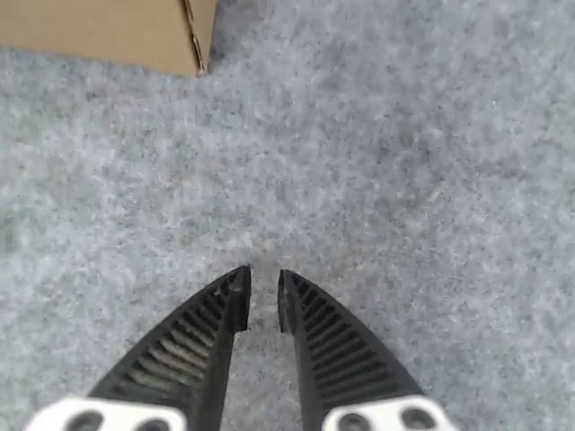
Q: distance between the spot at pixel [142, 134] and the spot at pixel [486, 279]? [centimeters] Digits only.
13.1

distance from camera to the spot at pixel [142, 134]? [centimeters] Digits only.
14.0

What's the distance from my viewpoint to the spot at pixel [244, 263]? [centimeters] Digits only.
13.8

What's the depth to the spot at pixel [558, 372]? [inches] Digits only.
5.7

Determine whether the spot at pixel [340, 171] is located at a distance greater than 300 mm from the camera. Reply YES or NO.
NO

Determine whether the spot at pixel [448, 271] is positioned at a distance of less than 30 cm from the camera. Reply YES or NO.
YES

